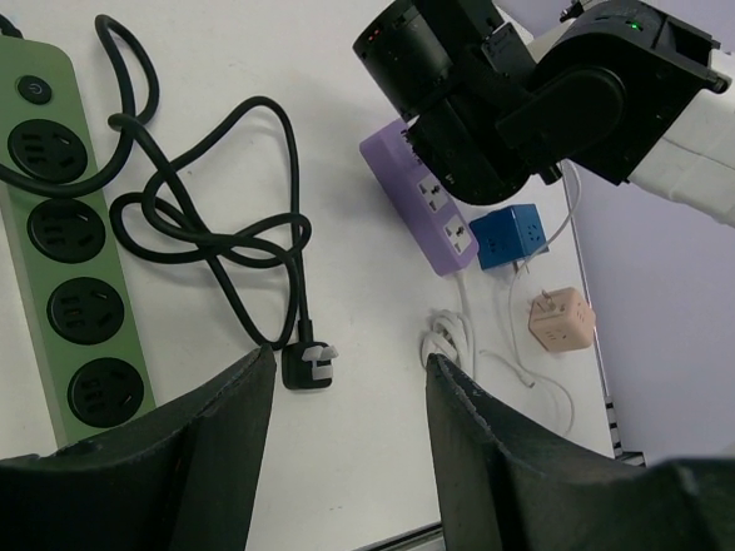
**Would shifting the purple power strip at x=425, y=205 a little to the left in the picture bring it closer to the black plug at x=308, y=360 there?**
yes

**After rotating the frame by 180°, which direction from the purple power strip at x=425, y=205, left or right, would you look to find the black plug?**
right

